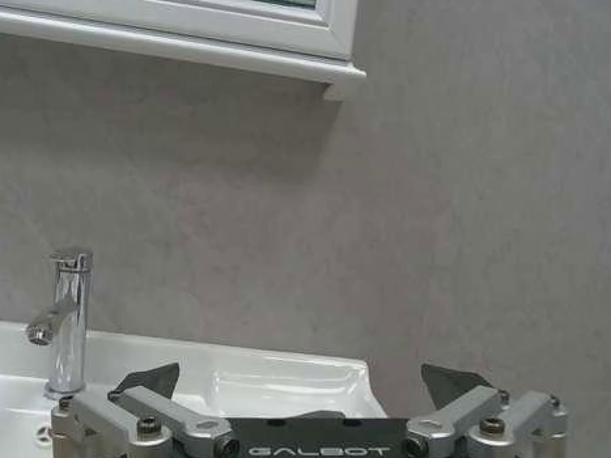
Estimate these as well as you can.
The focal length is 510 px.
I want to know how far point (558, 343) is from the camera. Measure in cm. about 77.6 cm
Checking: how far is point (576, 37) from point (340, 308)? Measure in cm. about 51.1 cm
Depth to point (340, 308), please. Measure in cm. about 73.0 cm
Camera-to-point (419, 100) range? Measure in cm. about 73.1 cm
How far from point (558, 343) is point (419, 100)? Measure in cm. about 41.7 cm
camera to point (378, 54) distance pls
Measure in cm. about 72.0 cm
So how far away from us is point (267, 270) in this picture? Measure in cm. about 71.3 cm
